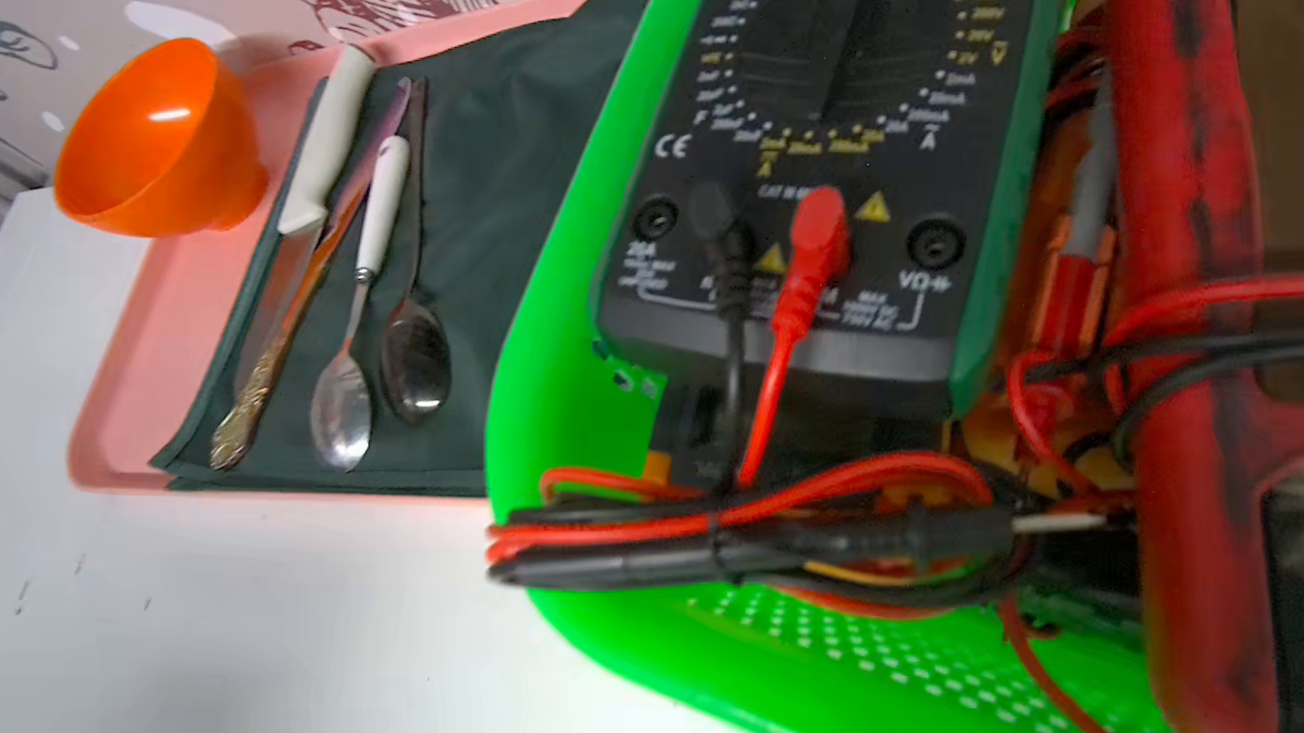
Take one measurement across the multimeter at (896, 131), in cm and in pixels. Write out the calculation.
Actual size ≈ 7.6 cm
Opposite edges: (667, 82), (1034, 161)
Size in the image = sqrt((1034 - 667)^2 + (161 - 82)^2) = 375 px
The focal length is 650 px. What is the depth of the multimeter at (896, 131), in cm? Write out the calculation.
Depth = focal length * actual size / size in the image = 650 * 7.6 / 375 = 13.2 cm
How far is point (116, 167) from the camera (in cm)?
36.6
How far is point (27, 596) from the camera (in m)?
0.34
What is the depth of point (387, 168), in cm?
34.4
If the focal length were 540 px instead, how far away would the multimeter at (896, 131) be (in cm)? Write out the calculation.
Depth = focal length * actual size / size in the image = 540 * 7.6 / 375 = 10.9 cm
